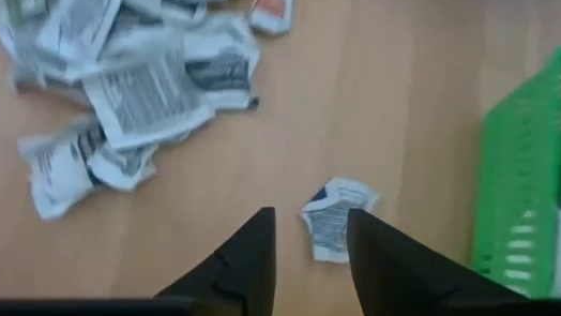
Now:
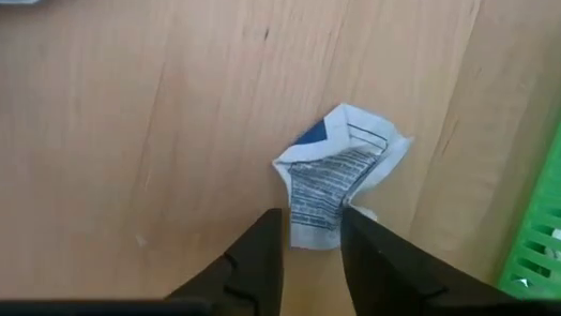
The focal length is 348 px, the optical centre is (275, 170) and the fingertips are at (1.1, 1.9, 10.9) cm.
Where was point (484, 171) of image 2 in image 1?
[436, 213]
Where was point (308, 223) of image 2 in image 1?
[324, 246]
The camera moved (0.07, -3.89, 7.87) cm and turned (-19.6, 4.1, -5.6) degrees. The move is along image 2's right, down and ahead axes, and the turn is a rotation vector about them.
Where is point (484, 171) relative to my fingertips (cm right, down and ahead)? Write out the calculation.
Match in image 1: (436, 213)
Lens distortion: small
With the camera's turn undone = (436, 213) rotated by (19.6, -4.1, 5.6) degrees = (409, 107)
Disparity in x = 409 − 484 = -75 px
Pixels from centre = 409 − 275 = 134 px
Depth = (focal length × move right − pixels from centre × move ahead) ÷ disparity = (348 × 0.07 − 134 × 7.87) ÷ (-75) = (24.36 − 1054.58) ÷ (-75) = -1030.22 ÷ (-75) = 13.7 cm
Right of the camera = (x − centre x) × depth ÷ focal length = (484 − 275) × 13.7 ÷ 348 = 8.2 cm
Down from the camera = (y − centre y) × depth ÷ focal length = (171 − 170) × 13.7 ÷ 348 = 0.0 cm
Offset = (right, down, depth) − fingertips = (8.2, 0.0, 13.7) − (1.1, 1.9, 10.9) = (7.1, -1.9, 2.8) cm
Between the fingers? no
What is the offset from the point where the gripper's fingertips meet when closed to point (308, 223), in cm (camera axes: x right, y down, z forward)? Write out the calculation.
Match in image 1: (324, 246)
Lens distortion: small
With the camera's turn undone = (324, 246) rotated by (19.6, -4.1, 5.6) degrees = (296, 129)
Disparity in y = 129 − 223 = -94 px
Pixels from centre = 129 − 170 = -41 px
Depth = (focal length × move down − pixels from centre × move ahead) ÷ disparity = (348 × (-3.89) − (-41) × 7.87) ÷ (-94) = (-1353.72 − (-322.67)) ÷ (-94) = -1031.05 ÷ (-94) = 11.0 cm
Right of the camera = (x − centre x) × depth ÷ focal length = (308 − 275) × 11.0 ÷ 348 = 1.0 cm
Down from the camera = (y − centre y) × depth ÷ focal length = (223 − 170) × 11.0 ÷ 348 = 1.7 cm
Offset = (right, down, depth) − fingertips = (1.0, 1.7, 11.0) − (1.1, 1.9, 10.9) = (-0.1, -0.2, 0.1) cm
Between the fingers? yes
